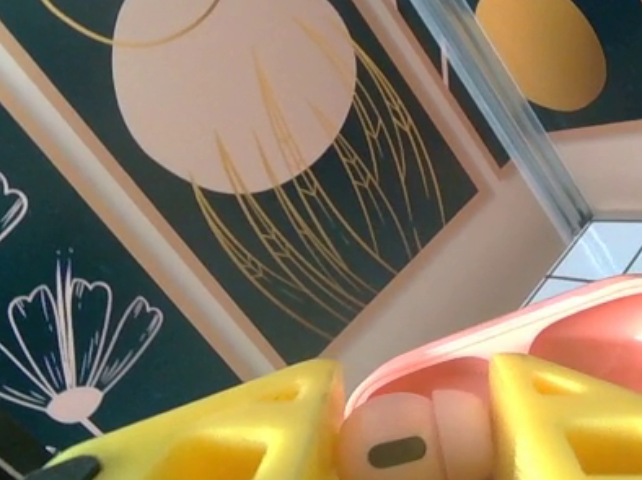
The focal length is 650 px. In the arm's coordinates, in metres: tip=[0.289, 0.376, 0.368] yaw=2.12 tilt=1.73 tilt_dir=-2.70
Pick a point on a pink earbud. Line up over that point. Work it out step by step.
Pink earbud: pixel (408, 446)
Spot straight below the gripper: (417, 390)
Gap right in the picture: about -0.001 m
Gap up in the picture: about -0.012 m
Picture right, in the arm's axes = (cos(yaw), sin(yaw)) = (cos(2.12), sin(2.12)) = (-0.522, 0.853)
Picture up, in the arm's axes = (-sin(yaw), cos(yaw)) = (-0.853, -0.522)
Move = gap right * picture right + gap up * picture up = -0.001 * (-0.522, 0.853) + (-0.012) * (-0.853, -0.522) = (0.011, 0.005) m
Goal = tip + move = (0.289, 0.376) + (0.011, 0.005) = (0.300, 0.381) m
Distance to move = sqrt(0.011^2 + 0.005^2) = 0.012 m
Already lined up (within 0.02 m)? 0.012 < 0.02, so yes
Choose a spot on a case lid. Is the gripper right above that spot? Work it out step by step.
Case lid: pixel (608, 339)
Spot straight below the gripper: (417, 390)
Gap right in the picture: about 0.027 m
Gap up in the picture: about 0.006 m
Picture right, in the arm's axes = (cos(yaw), sin(yaw)) = (cos(2.12), sin(2.12)) = (-0.522, 0.853)
Picture up, in the arm's axes = (-sin(yaw), cos(yaw)) = (-0.853, -0.522)
Move = gap right * picture right + gap up * picture up = 0.027 * (-0.522, 0.853) + 0.006 * (-0.853, -0.522) = (-0.019, 0.020) m
Goal = tip + move = (0.289, 0.376) + (-0.019, 0.020) = (0.270, 0.396) m
Distance to move = sqrt((-0.019)^2 + 0.020^2) = 0.028 m
Lined up (within 0.02 m)? 0.028 >= 0.02, so no
